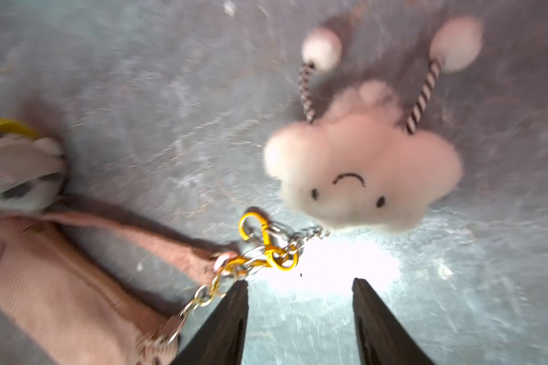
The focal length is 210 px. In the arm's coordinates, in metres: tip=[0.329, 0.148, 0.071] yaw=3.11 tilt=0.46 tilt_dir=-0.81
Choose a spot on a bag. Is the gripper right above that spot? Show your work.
Bag: pixel (74, 311)
Where the gripper would land: (327, 235)
Error right in the picture ≈ -0.282 m
Error up in the picture ≈ -0.121 m
Picture right, in the arm's axes = (cos(yaw), sin(yaw)) = (cos(3.11), sin(3.11)) = (-1.000, 0.032)
Picture up, in the arm's axes = (-sin(yaw), cos(yaw)) = (-0.032, -1.000)
Move = error right × picture right + error up × picture up = -0.282 × (-1.000, 0.032) + (-0.121) × (-0.032, -1.000) = (0.286, 0.112) m
Goal = tip + move = (0.329, 0.148) + (0.286, 0.112) = (0.615, 0.260) m
Distance to move = √(0.286² + 0.112²) = 0.307 m
Lined up (within 0.02 m)? 0.307 ≥ 0.02, so no
